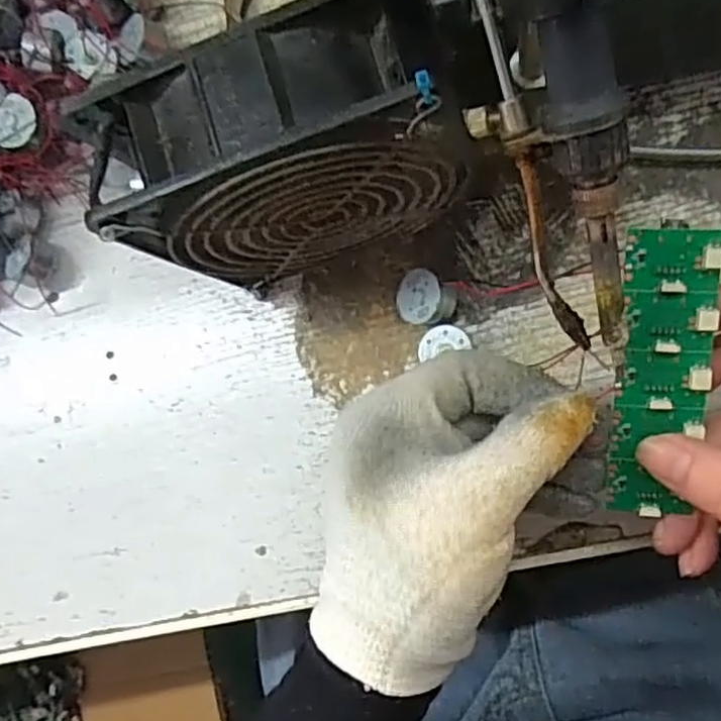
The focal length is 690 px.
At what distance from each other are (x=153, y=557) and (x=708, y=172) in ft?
1.014

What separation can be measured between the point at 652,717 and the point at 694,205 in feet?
0.920

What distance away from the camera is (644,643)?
36.7cm

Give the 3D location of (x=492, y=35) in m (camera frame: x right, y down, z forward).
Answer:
(0.035, -0.085, 0.186)

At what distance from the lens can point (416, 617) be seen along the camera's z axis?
0.695ft

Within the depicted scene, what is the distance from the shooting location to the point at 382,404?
240 millimetres

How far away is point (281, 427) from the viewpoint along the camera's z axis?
330 mm

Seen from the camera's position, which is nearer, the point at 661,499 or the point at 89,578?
the point at 661,499

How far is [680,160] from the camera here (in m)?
0.290

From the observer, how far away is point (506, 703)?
370 mm

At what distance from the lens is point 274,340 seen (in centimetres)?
33.6

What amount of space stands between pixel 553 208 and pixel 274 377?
0.149 meters

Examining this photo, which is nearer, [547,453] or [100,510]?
[547,453]

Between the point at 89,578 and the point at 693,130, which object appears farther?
the point at 89,578

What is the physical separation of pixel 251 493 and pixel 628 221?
8.30 inches

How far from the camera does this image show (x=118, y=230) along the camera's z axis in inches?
9.20

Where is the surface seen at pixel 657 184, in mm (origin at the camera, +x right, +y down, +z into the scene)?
(129, -76, 294)

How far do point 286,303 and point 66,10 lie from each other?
0.173 meters

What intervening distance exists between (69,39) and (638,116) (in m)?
0.264

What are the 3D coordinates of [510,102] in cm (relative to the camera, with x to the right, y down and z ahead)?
(4.1, -7.0, 19.2)

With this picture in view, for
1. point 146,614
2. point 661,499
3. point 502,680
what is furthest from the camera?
point 502,680

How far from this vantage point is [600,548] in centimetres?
28.4

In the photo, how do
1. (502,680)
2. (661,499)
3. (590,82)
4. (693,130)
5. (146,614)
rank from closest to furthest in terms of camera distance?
1. (590,82)
2. (661,499)
3. (693,130)
4. (146,614)
5. (502,680)
